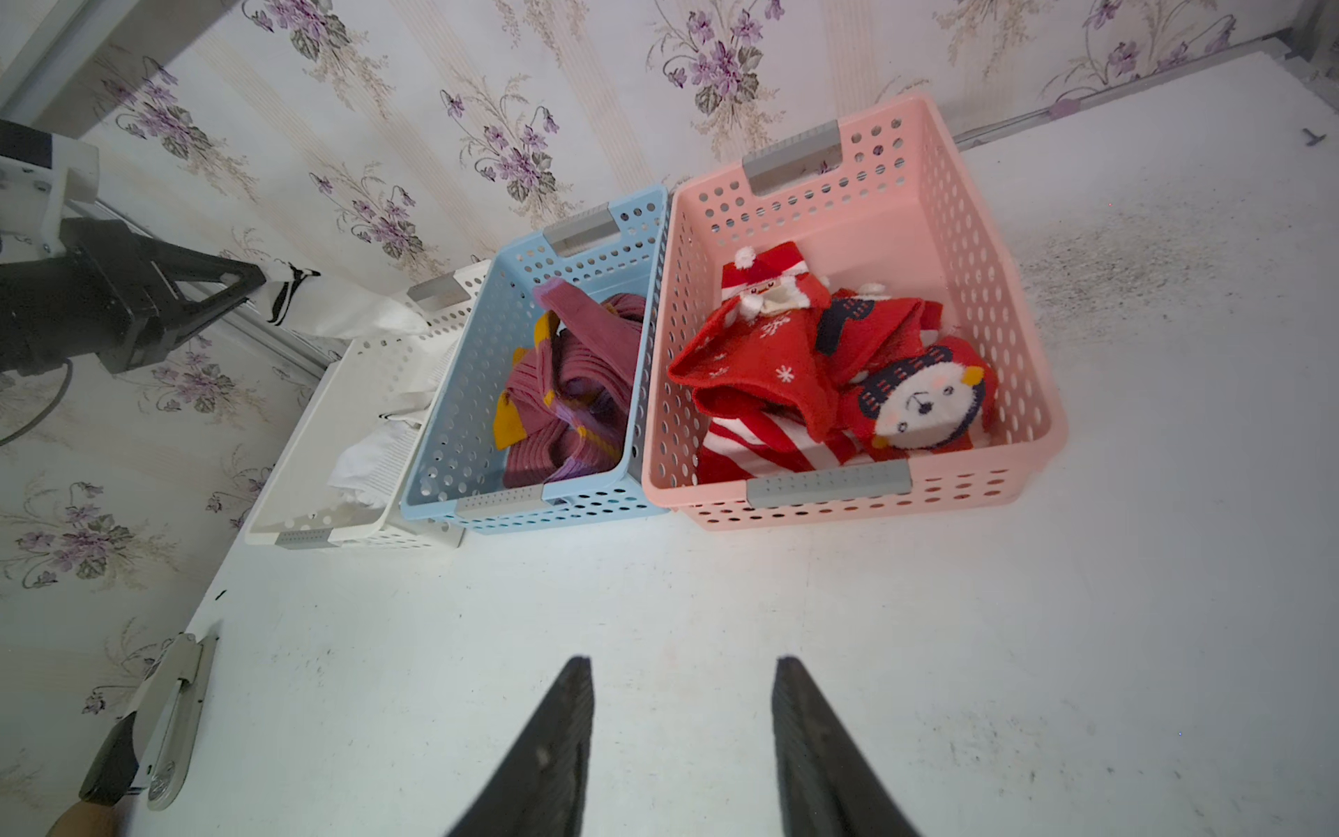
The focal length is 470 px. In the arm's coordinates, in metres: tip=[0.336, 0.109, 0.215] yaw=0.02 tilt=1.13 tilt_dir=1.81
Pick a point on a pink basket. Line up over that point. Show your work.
Pink basket: at (833, 486)
Where the gripper would land: (839, 739)
Gap right in the image ≈ 0.028 m
Gap up in the image ≈ 0.094 m
Image right, in the arm's axes = (cos(yaw), sin(yaw)) = (cos(0.02), sin(0.02)) = (1.000, 0.020)
Image up, in the arm's axes = (-sin(yaw), cos(yaw)) = (-0.020, 1.000)
Move = gap right * image right + gap up * image up = 0.028 * (1.000, 0.020) + 0.094 * (-0.020, 1.000) = (0.026, 0.095) m
Goal = tip + move = (0.336, 0.109) + (0.026, 0.095) = (0.362, 0.204) m
Distance to move = sqrt(0.026^2 + 0.095^2) = 0.098 m
Already lined up (within 0.02 m)? 0.098 >= 0.02, so no
